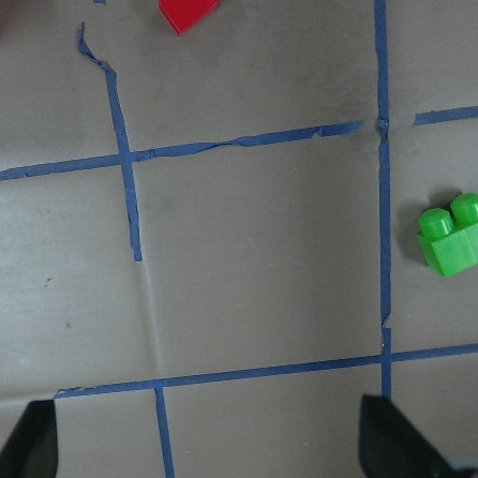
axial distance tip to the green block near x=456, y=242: 11 inches.
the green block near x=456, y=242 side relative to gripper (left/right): Right.
